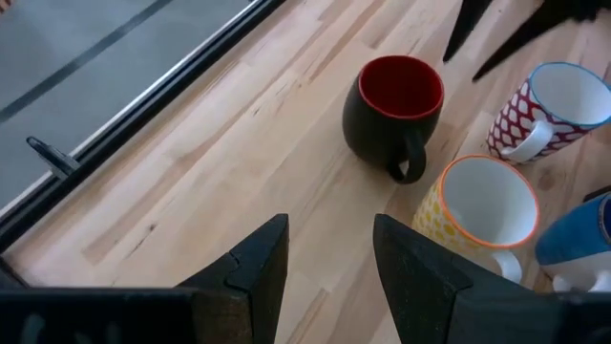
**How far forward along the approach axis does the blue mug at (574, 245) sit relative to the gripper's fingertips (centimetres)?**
approx. 14.5 centimetres

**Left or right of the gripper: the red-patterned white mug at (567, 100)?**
right

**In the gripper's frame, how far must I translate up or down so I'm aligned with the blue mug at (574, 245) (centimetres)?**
down: 10.0 centimetres

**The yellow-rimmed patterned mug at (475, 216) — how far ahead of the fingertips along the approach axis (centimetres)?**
approx. 20.1 centimetres

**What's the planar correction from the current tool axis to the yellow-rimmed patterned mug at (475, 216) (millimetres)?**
right: 171 millimetres, down: 100 millimetres

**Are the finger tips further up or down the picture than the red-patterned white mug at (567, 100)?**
down

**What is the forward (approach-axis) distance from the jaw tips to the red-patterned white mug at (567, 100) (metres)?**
approx. 0.247 metres

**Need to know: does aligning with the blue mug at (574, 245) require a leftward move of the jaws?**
no

